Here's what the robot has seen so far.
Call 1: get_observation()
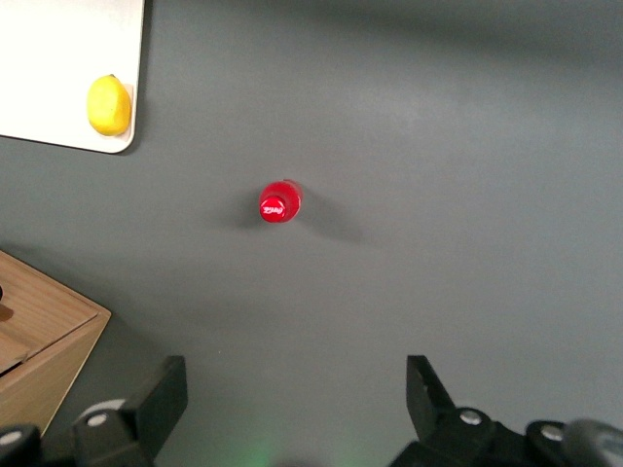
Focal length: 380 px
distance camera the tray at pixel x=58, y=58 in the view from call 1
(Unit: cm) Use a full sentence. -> From the lens, the tray at pixel x=58, y=58 in the view from call 1 is about 53.7 cm away.
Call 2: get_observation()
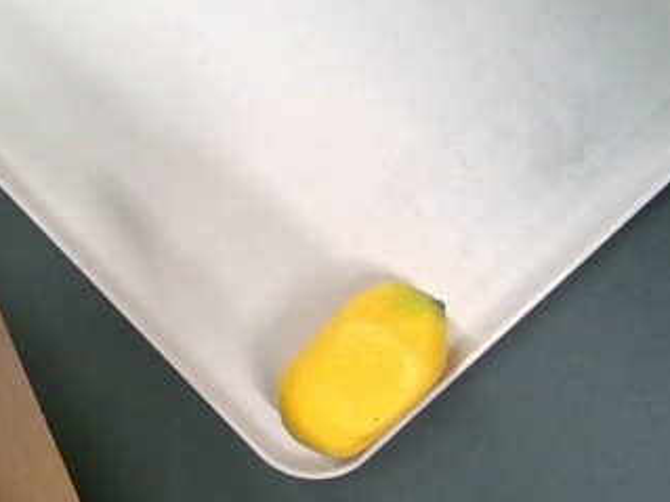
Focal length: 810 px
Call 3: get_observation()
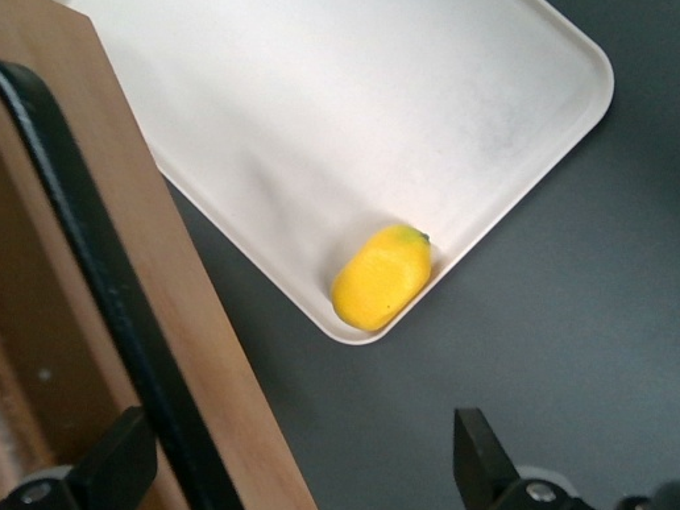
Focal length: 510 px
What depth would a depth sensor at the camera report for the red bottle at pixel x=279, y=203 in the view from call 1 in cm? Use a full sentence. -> The distance from the camera to the red bottle at pixel x=279, y=203 in the view from call 1 is 39.7 cm.
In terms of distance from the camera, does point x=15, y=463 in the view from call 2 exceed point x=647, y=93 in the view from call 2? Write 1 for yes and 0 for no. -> 0
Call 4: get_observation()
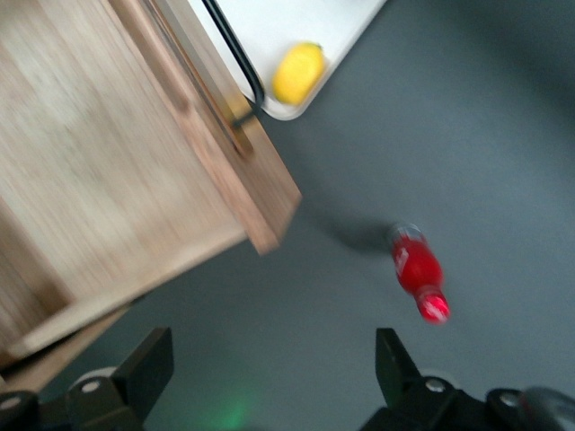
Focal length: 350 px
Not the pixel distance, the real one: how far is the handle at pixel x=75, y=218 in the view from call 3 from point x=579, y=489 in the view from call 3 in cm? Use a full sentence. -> A string stretched from the handle at pixel x=75, y=218 in the view from call 3 to point x=579, y=489 in the view from call 3 would measure 38.9 cm.
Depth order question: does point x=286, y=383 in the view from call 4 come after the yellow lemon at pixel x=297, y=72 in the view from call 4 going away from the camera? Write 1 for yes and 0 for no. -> 1
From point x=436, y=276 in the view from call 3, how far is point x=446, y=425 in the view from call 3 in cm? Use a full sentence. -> The vector from point x=436, y=276 in the view from call 3 to point x=446, y=425 in the view from call 3 has a length of 11.9 cm.
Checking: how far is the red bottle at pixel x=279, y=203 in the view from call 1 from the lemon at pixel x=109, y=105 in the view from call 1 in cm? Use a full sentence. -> A string stretched from the red bottle at pixel x=279, y=203 in the view from call 1 to the lemon at pixel x=109, y=105 in the view from call 1 would measure 30.5 cm.
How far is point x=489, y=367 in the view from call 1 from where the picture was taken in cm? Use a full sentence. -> The camera is separated from point x=489, y=367 in the view from call 1 by 64.6 cm.
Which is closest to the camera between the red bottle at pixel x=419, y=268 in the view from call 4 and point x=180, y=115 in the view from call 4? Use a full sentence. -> Between the red bottle at pixel x=419, y=268 in the view from call 4 and point x=180, y=115 in the view from call 4, the lens is nearest to point x=180, y=115 in the view from call 4.
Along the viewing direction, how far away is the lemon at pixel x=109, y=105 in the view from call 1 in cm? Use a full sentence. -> The lemon at pixel x=109, y=105 in the view from call 1 lies at roughly 50.8 cm from the camera.
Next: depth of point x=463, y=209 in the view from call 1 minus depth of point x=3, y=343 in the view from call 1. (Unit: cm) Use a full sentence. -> Subtracting the depth of point x=3, y=343 in the view from call 1 from that of point x=463, y=209 in the view from call 1 gives 16.6 cm.
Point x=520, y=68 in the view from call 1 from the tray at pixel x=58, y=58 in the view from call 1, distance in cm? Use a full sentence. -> The actual distance between point x=520, y=68 in the view from call 1 and the tray at pixel x=58, y=58 in the view from call 1 is close to 67.7 cm.
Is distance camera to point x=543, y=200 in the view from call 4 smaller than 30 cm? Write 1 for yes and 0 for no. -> 0
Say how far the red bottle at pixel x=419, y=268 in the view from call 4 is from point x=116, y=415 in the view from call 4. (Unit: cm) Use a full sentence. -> The red bottle at pixel x=419, y=268 in the view from call 4 and point x=116, y=415 in the view from call 4 are 36.7 cm apart.
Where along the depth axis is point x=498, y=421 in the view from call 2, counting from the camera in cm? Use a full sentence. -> The camera sees point x=498, y=421 in the view from call 2 at a depth of 36.0 cm.
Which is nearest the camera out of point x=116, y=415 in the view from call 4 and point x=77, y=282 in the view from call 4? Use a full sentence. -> Out of point x=116, y=415 in the view from call 4 and point x=77, y=282 in the view from call 4, closest to the camera is point x=116, y=415 in the view from call 4.
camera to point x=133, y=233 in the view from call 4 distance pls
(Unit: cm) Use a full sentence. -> Point x=133, y=233 in the view from call 4 sits 30.6 cm from the camera.
